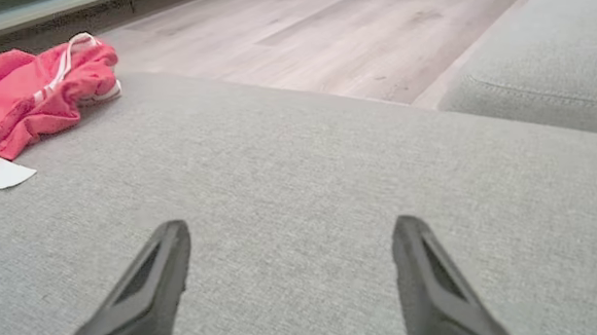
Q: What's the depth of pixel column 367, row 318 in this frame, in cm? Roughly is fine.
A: It's roughly 21 centimeters from the lens.
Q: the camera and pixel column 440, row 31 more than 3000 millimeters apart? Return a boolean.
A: false
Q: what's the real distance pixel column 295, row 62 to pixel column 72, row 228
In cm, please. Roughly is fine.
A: Looks like 144 centimeters.
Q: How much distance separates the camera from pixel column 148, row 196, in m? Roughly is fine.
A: Its depth is about 0.30 meters.
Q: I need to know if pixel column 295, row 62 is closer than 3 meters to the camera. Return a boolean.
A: true
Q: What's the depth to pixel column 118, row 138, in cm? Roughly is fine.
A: Roughly 39 centimeters from the viewpoint.
